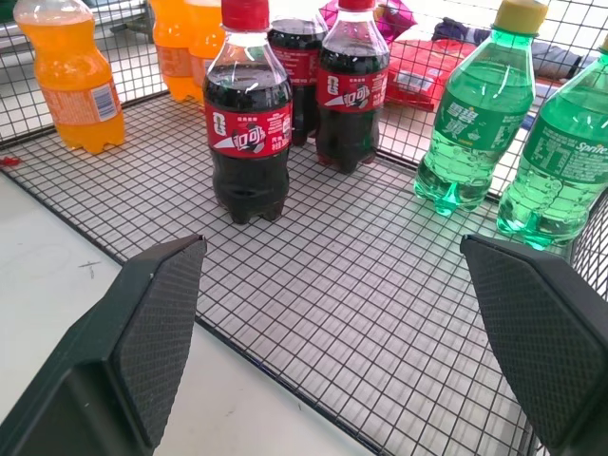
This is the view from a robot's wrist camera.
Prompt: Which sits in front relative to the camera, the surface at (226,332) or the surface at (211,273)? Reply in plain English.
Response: It's the surface at (226,332).

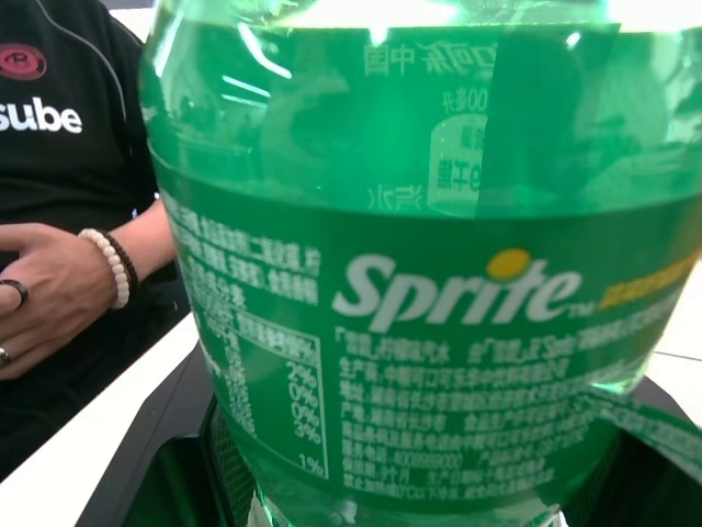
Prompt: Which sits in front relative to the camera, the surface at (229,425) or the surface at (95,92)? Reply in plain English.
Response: It's the surface at (229,425).

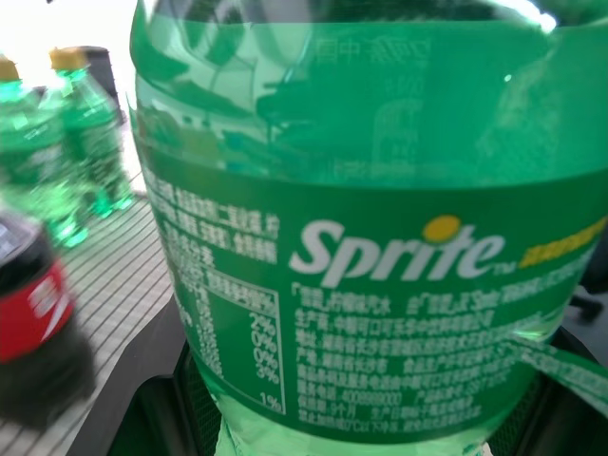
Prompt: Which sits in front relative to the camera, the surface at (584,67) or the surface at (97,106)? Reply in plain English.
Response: It's the surface at (584,67).

